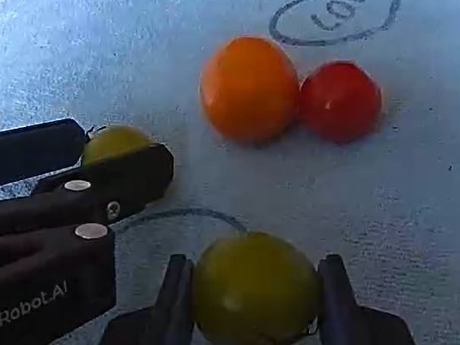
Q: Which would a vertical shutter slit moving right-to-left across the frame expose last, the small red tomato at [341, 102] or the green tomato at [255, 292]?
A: the green tomato
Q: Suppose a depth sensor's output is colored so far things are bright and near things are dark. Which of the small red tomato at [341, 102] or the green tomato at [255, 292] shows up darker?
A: the green tomato
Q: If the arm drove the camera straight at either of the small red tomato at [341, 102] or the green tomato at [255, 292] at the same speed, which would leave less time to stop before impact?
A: the green tomato
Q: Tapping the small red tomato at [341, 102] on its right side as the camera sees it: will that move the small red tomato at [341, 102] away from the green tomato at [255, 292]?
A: no
